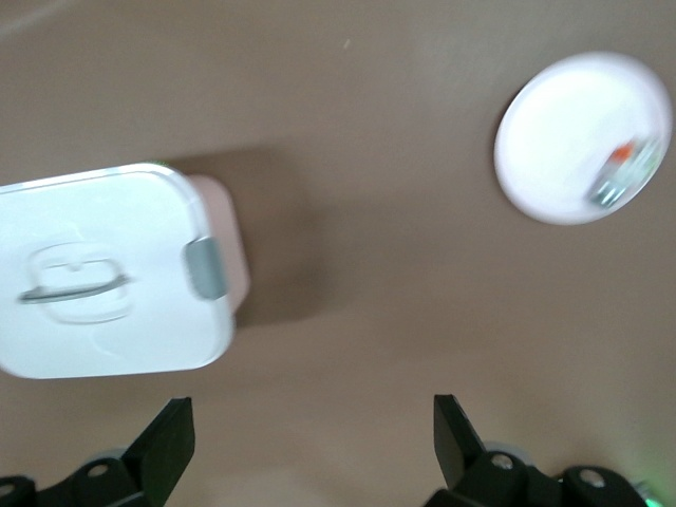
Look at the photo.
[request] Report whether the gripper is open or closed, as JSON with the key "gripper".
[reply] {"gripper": "open"}
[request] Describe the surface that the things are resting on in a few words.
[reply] A smooth, slightly glossy brownish-beige surface
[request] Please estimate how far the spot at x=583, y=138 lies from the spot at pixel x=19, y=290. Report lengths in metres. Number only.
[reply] 0.692
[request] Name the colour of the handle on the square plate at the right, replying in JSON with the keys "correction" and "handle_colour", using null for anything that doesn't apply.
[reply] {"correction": "The plate at the right is round, not square, and it has no visible handle.", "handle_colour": null}
